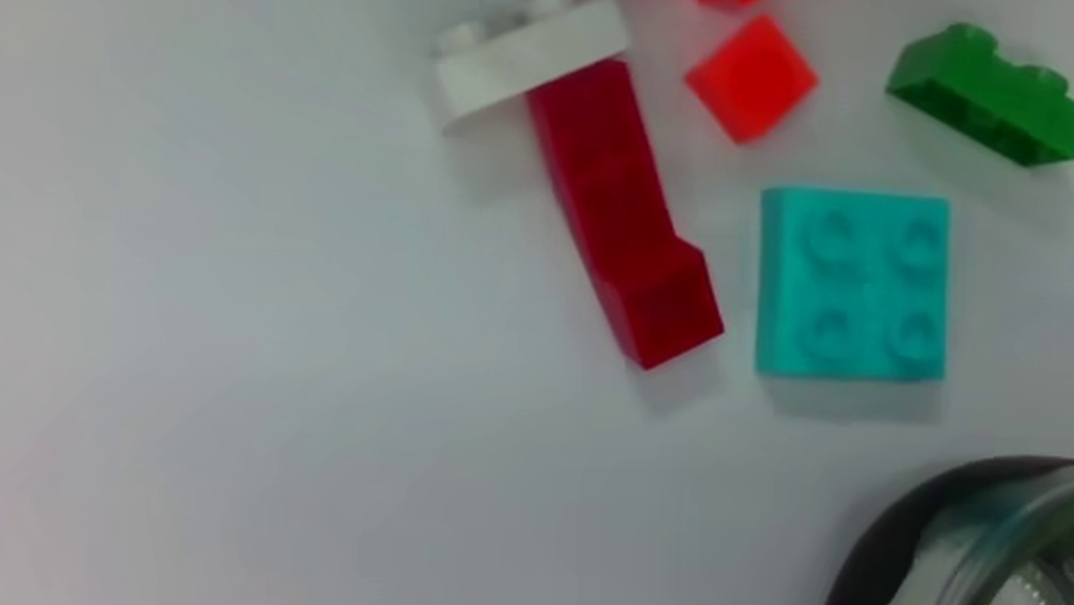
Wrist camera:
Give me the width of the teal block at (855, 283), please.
3.3 cm
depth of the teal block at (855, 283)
24.0 cm
